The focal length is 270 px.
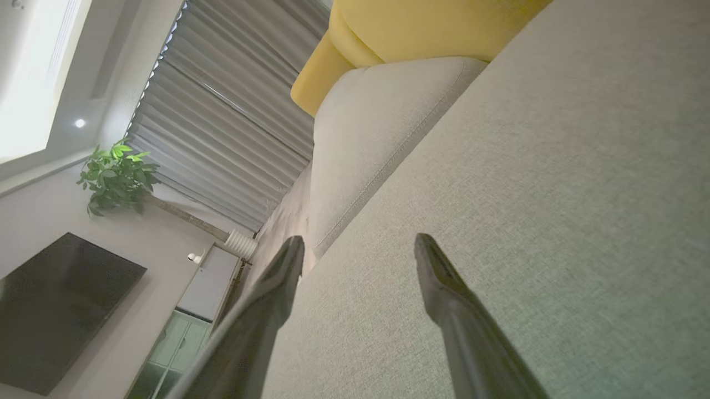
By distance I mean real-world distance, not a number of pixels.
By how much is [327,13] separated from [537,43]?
349.9 cm

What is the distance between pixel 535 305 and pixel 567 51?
0.761ft

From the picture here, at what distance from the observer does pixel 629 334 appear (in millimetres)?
111

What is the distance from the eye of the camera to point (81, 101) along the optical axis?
2722mm

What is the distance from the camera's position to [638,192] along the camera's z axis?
0.436 ft

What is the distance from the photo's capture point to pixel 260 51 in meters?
3.11

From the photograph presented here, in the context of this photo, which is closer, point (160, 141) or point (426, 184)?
point (426, 184)

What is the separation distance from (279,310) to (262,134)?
3844 mm

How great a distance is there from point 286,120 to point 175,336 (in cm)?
266.0

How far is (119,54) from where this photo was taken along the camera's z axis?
9.297ft

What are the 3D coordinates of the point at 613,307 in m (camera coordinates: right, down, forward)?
(0.117, 0.039, 0.120)

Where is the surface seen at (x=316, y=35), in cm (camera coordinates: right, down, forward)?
(-44.7, -213.8, 309.5)

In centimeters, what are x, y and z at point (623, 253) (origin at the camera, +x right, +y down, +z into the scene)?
(12.8, 1.5, 12.6)

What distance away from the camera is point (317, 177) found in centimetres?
89.2

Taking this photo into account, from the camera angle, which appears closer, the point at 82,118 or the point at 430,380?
the point at 430,380

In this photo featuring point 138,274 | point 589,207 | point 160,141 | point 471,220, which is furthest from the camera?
point 160,141

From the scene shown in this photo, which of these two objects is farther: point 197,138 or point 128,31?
point 197,138

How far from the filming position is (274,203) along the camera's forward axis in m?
4.01

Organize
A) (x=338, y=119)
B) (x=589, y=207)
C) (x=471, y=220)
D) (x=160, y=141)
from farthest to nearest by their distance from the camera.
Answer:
(x=160, y=141), (x=338, y=119), (x=471, y=220), (x=589, y=207)

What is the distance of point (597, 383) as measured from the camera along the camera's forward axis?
112 millimetres

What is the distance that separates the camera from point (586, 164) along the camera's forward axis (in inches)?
6.39

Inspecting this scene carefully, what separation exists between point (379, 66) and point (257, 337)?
124.6 centimetres

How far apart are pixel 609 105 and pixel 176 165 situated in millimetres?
4346
